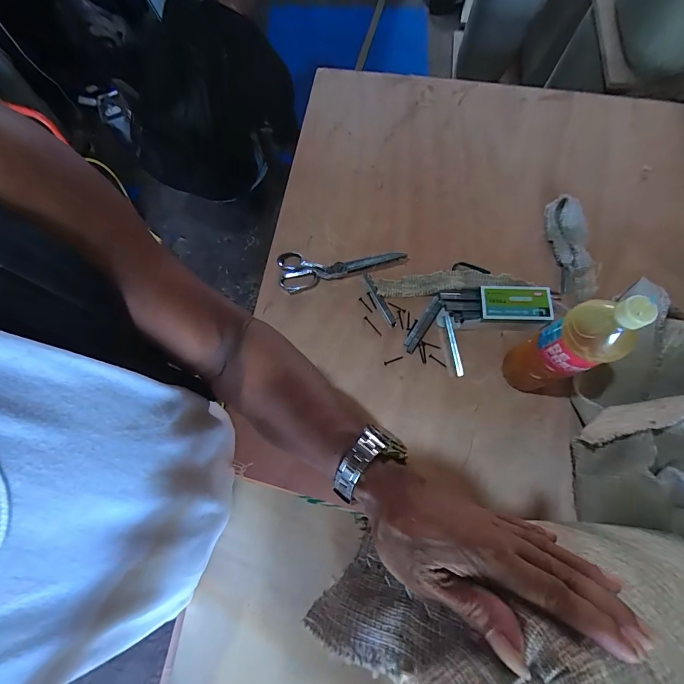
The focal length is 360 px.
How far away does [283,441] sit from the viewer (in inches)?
13.27

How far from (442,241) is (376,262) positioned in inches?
6.75

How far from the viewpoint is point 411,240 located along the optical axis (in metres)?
0.77

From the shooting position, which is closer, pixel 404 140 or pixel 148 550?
pixel 148 550

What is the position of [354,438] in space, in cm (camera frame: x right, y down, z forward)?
(1.1, 8.0, 30.3)

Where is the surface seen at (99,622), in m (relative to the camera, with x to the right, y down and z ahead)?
(-0.181, 0.209, 0.271)

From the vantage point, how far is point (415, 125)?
2.758 feet

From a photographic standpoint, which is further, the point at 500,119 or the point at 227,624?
the point at 500,119

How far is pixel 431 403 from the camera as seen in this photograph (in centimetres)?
63.7

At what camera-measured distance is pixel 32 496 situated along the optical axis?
0.19 m

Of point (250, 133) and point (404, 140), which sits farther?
point (250, 133)

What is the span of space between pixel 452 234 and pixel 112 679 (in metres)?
1.59

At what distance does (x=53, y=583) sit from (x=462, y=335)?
2.045ft

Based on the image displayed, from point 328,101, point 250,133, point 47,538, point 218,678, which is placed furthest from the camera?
point 250,133

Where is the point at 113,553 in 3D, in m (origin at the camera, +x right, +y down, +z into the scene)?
(-0.164, 0.152, 0.261)

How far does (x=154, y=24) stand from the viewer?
1.66m

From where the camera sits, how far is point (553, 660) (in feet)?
0.67

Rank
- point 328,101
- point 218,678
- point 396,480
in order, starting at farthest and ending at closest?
point 328,101 → point 218,678 → point 396,480

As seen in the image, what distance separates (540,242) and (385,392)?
42.9 centimetres

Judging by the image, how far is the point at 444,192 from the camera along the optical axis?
0.75 m

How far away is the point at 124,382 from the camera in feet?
0.74

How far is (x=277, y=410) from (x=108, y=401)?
14.5 cm

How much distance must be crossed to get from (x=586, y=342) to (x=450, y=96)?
2.218 feet
